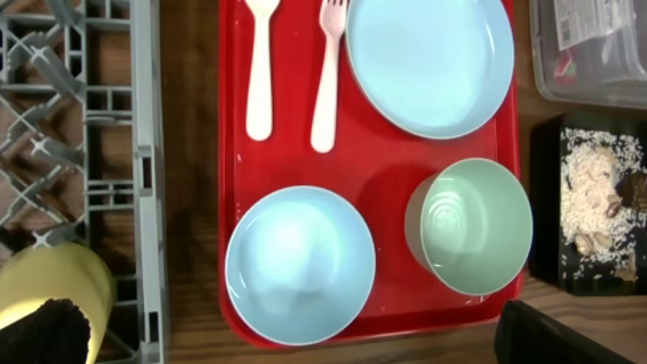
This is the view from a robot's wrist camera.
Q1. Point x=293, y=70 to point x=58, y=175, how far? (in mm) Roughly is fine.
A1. Around 205 mm, point to point.

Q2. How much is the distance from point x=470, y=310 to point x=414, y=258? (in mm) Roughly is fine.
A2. Approximately 79 mm.

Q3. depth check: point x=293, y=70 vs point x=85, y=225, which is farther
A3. Farther: point x=293, y=70

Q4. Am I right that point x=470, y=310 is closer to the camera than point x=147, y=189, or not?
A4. no

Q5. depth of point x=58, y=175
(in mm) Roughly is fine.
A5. The camera is 302 mm from point x=58, y=175.

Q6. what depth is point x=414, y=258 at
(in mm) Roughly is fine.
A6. Estimated at 409 mm.

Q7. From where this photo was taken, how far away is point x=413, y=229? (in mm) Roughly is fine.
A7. Its depth is about 381 mm.

